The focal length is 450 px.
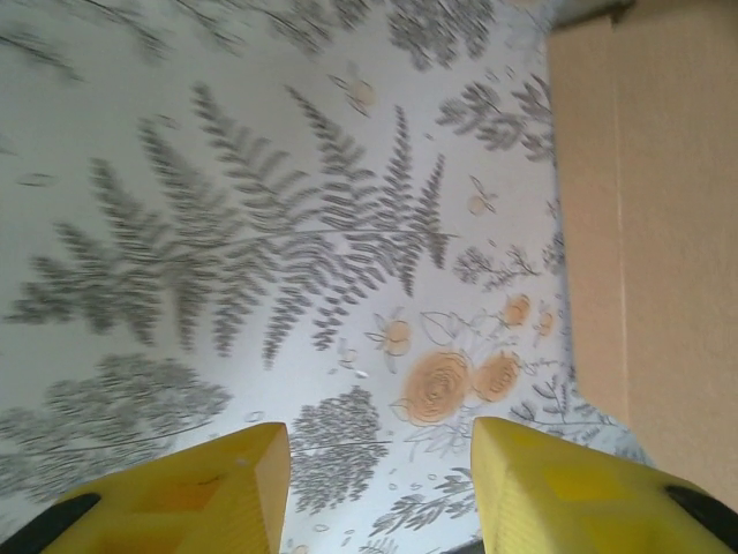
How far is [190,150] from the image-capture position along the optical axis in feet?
0.464

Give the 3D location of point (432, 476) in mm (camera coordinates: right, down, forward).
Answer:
(32, 106, 239)

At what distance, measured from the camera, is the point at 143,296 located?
14.6 cm

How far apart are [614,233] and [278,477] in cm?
18.0

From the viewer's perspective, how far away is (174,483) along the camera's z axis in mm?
72

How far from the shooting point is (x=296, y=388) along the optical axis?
0.184 metres

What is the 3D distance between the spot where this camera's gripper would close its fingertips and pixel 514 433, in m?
0.027

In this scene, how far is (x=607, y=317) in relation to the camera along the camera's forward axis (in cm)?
22.2

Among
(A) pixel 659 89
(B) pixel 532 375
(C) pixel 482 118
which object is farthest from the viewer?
(B) pixel 532 375

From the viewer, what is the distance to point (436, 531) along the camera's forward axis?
25.4cm

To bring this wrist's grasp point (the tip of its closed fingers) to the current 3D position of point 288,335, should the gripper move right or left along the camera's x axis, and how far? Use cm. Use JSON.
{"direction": "left", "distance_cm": 3.5}

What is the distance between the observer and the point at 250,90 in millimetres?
145

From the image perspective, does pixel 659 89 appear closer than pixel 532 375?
Yes

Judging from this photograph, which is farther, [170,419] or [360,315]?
[360,315]

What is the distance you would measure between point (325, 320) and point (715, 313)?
148mm

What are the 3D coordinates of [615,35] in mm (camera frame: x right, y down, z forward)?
(92, -92, 170)

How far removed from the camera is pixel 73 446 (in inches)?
5.84

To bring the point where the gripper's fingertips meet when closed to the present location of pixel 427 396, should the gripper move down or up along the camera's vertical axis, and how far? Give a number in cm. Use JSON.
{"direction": "down", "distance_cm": 2.4}

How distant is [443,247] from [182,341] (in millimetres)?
113

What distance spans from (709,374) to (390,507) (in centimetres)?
15.7

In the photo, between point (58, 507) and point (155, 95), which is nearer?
point (58, 507)

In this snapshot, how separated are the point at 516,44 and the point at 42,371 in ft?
0.703

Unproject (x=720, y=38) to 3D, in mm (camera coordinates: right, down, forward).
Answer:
(108, -74, 139)

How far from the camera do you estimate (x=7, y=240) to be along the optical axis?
0.125 metres

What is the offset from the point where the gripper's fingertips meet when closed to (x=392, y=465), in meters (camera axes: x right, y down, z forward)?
(0.008, 0.059, 0.129)

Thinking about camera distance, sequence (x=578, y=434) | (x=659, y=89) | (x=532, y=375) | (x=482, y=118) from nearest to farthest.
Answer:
(x=659, y=89), (x=482, y=118), (x=532, y=375), (x=578, y=434)

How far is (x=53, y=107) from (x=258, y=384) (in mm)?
112
